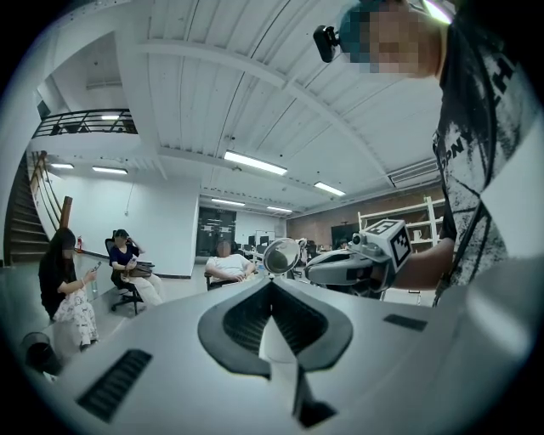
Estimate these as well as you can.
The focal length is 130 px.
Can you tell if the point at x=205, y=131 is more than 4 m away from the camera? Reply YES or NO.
NO
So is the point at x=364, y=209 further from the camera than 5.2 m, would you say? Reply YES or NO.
NO
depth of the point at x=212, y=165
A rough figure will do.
2.5 m
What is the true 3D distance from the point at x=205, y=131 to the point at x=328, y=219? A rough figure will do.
4.7 m
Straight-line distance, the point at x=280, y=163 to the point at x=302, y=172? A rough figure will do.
0.7 m
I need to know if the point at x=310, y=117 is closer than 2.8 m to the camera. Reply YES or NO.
YES
